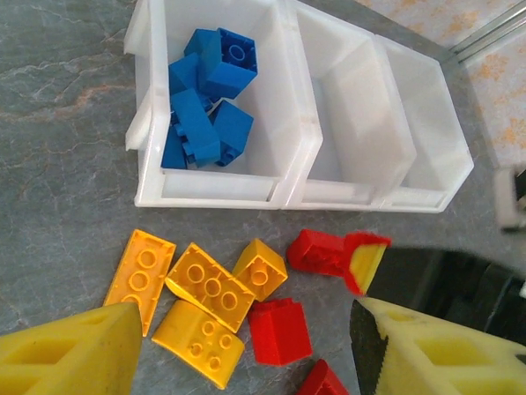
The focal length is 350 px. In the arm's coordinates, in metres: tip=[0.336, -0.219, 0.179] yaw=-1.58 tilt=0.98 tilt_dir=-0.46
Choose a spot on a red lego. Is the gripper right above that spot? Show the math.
Red lego: pixel (319, 250)
Where the gripper would land: (109, 327)
Gap right in the picture ≈ 0.155 m
Gap up in the picture ≈ 0.060 m
Picture right, in the arm's axes = (cos(yaw), sin(yaw)) = (cos(-1.58), sin(-1.58)) = (-0.009, -1.000)
Picture up, in the arm's axes = (-sin(yaw), cos(yaw)) = (1.000, -0.009)
Move = gap right × picture right + gap up × picture up = 0.155 × (-0.009, -1.000) + 0.060 × (1.000, -0.009) = (0.059, -0.156) m
Goal = tip + move = (0.336, -0.219) + (0.059, -0.156) = (0.395, -0.375) m
Length of the move = √(0.059² + (-0.156)²) = 0.167 m
Lined up (within 0.02 m)? 0.167 ≥ 0.02, so no
